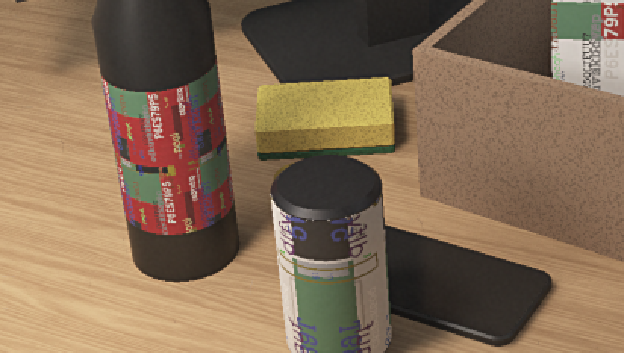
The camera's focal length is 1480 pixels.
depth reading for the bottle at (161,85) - 920 millimetres
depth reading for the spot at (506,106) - 981 millimetres
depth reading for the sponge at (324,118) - 1113 millimetres
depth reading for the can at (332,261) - 867 millimetres
